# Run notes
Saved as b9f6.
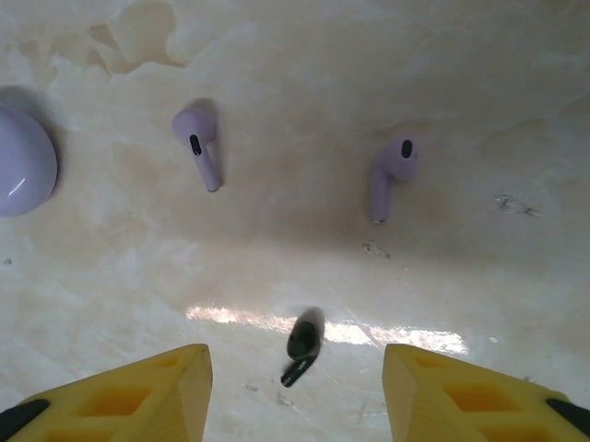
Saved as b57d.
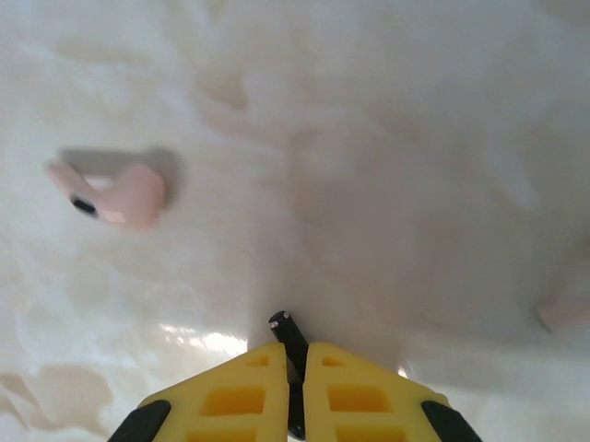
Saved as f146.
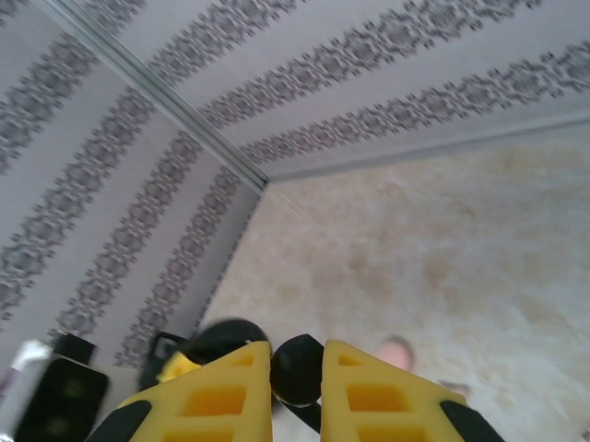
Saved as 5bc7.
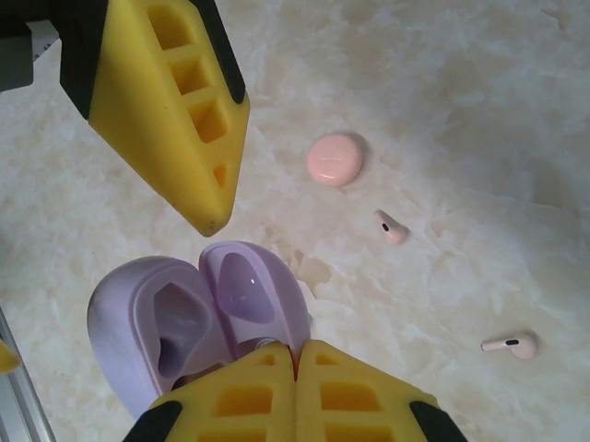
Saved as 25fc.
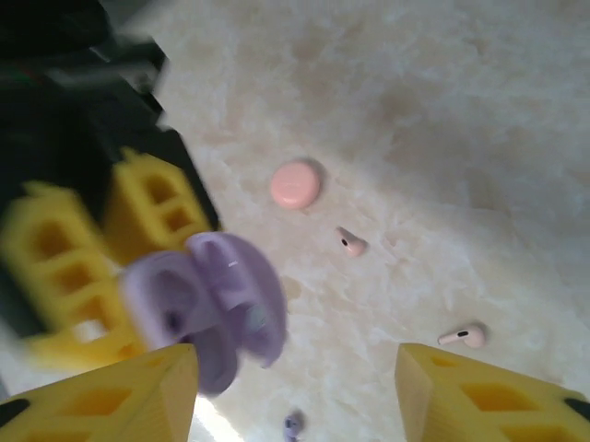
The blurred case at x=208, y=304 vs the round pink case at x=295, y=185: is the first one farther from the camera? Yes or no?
No.
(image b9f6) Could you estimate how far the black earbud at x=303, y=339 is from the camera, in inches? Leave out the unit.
5.7
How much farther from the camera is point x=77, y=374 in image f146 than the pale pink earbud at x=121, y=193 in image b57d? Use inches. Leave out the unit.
4.2
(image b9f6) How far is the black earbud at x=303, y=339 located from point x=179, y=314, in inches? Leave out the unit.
2.4
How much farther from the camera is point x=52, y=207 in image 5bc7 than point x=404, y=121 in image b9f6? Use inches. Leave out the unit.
11.4
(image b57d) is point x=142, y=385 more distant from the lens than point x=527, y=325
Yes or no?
Yes.
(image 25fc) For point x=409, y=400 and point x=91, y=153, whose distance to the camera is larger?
point x=91, y=153
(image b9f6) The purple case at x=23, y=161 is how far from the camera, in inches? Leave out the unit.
5.8
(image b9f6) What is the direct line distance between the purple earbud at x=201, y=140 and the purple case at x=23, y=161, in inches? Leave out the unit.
3.0
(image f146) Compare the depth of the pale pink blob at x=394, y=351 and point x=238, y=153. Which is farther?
point x=238, y=153
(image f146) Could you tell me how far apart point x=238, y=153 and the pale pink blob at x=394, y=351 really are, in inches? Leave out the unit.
24.5
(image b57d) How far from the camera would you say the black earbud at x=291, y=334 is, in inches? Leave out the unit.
3.7
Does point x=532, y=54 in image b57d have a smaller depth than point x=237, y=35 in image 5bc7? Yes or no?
Yes.
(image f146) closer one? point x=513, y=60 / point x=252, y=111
point x=513, y=60
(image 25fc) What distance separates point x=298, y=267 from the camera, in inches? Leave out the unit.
13.4
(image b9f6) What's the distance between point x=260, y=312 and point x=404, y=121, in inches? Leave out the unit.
3.8
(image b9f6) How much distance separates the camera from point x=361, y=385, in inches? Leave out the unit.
6.0
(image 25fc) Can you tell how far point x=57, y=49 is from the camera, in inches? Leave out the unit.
4.3
